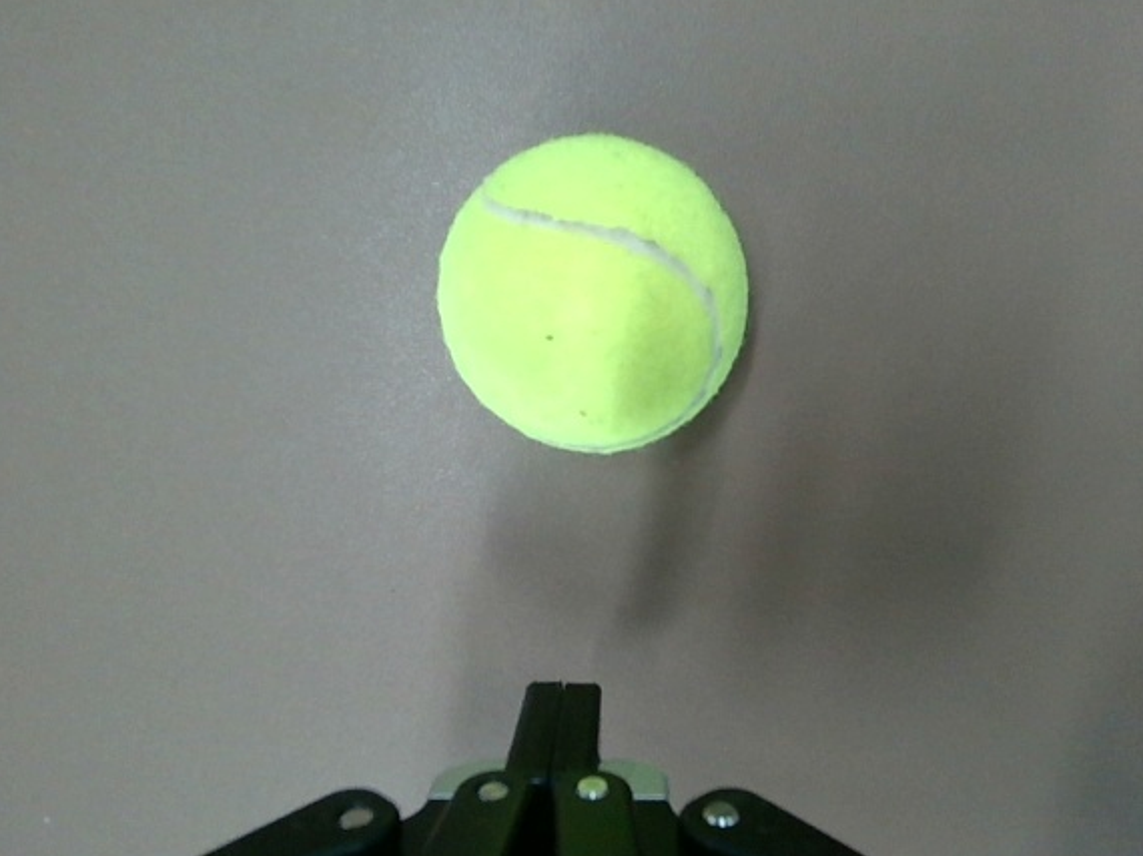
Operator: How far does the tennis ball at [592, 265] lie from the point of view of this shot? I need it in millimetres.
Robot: approximately 145 millimetres
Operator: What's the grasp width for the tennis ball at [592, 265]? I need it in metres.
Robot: approximately 0.065 metres
